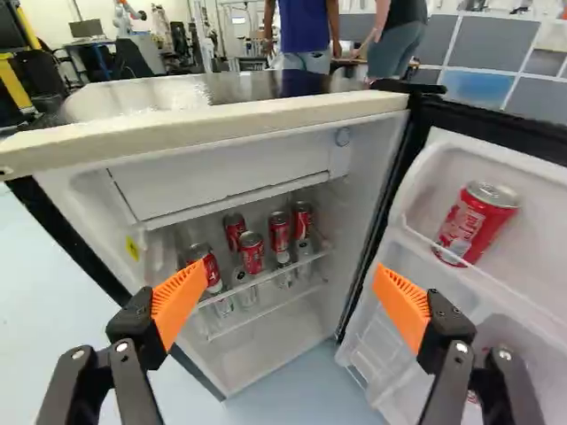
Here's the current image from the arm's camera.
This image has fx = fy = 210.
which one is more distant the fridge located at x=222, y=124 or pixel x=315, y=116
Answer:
Pixel x=315, y=116.
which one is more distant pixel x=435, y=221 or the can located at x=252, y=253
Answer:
The can located at x=252, y=253.
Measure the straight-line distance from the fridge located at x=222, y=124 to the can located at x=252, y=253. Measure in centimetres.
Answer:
About 33.7 centimetres.
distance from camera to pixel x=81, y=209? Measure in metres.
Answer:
About 0.199 metres.
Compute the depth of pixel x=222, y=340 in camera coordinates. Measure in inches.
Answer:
About 28.8 inches.
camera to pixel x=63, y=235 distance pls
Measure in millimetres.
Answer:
About 203 millimetres.
